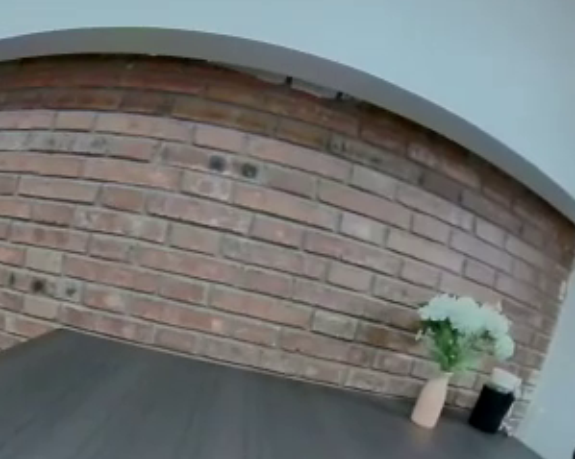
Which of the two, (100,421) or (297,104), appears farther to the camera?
(297,104)

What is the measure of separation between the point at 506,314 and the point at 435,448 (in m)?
0.507

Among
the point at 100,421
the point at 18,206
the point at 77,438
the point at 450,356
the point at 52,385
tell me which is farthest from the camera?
the point at 18,206

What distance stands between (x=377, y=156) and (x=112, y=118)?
2.031 feet

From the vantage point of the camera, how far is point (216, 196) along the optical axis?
648 millimetres

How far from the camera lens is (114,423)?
27.5 centimetres

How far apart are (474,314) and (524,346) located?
0.509m

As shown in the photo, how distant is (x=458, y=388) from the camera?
0.673 metres

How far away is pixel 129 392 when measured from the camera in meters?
0.363

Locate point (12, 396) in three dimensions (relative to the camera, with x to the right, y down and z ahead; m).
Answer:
(-0.376, 0.192, 0.249)

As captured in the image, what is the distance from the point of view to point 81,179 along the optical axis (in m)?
0.614

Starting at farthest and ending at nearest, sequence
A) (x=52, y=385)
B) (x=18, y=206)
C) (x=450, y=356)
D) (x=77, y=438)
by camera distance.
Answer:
(x=18, y=206) → (x=450, y=356) → (x=52, y=385) → (x=77, y=438)

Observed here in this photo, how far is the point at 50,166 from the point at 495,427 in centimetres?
125.6

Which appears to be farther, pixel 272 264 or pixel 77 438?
pixel 272 264

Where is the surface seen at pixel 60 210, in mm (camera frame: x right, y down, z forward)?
(-524, -81, 597)

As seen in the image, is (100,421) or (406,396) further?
(406,396)

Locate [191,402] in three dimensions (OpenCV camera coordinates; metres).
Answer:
(-0.154, 0.266, 0.386)

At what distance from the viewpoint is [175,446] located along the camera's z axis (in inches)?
10.47

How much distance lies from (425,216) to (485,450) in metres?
0.555

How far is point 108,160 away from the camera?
0.628 meters

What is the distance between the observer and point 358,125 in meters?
0.714

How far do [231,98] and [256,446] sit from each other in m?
0.701

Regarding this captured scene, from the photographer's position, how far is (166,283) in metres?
0.608
